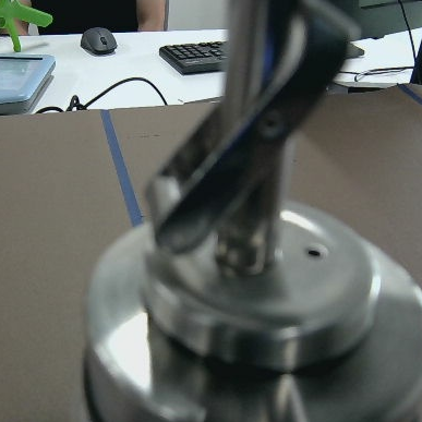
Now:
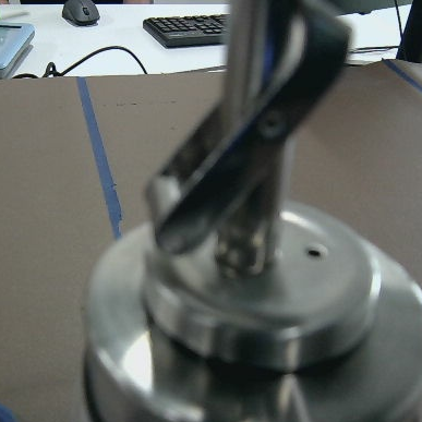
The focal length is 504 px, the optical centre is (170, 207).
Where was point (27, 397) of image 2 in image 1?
out of view
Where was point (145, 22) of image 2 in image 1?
[161, 49]
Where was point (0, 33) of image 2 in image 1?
[22, 65]
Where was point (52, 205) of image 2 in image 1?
[83, 238]
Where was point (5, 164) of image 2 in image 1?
[37, 198]
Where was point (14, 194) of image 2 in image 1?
[47, 228]
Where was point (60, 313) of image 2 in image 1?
hidden
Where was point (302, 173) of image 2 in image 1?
[323, 201]
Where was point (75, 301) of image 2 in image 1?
hidden
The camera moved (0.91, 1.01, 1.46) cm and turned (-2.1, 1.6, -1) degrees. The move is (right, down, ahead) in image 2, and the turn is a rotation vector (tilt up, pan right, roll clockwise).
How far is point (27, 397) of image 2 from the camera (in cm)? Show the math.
Same point in image 1: out of view, so can't triangulate
Depth ~ 24.8 cm
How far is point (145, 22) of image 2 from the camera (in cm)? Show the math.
Same point in image 1: (161, 49)
Lens distortion: small
Corrected for the turn = (161, 49) rotated by (2.1, -1.6, 1) degrees = (150, 28)
Disparity in y = 28 - 22 = 6 px, too small to triangulate
Depth ~ 104.7 cm
